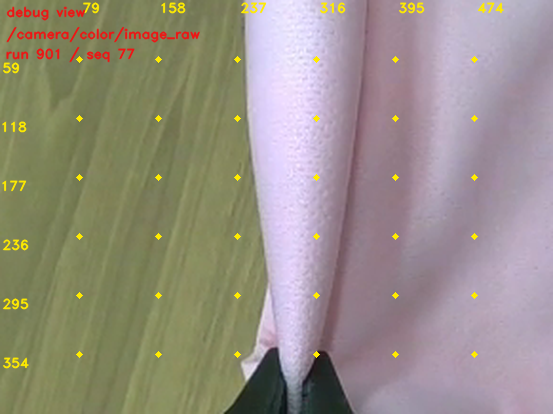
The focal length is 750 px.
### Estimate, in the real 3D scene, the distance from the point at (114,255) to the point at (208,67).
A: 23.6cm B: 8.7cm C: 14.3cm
B

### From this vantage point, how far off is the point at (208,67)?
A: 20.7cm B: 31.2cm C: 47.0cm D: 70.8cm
B

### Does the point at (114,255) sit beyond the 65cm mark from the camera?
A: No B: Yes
A

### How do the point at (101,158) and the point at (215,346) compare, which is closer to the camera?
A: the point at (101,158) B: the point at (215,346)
B

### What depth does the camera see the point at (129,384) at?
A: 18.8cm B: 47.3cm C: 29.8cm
C

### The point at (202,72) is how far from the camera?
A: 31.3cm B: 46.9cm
A

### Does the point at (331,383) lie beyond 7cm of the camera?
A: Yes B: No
A

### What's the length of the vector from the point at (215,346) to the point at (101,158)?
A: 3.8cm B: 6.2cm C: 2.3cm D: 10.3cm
D

